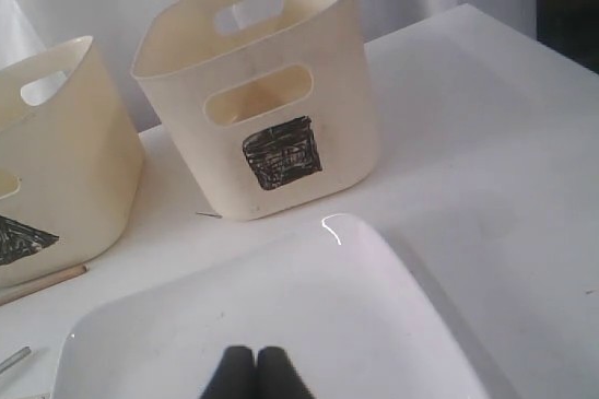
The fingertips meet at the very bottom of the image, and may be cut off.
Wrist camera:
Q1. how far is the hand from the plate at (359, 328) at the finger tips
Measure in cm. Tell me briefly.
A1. Roughly 22.5 cm.

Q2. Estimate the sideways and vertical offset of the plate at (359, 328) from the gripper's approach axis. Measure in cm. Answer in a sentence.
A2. The gripper should go 6.9 cm to the right and 9.4 cm down.

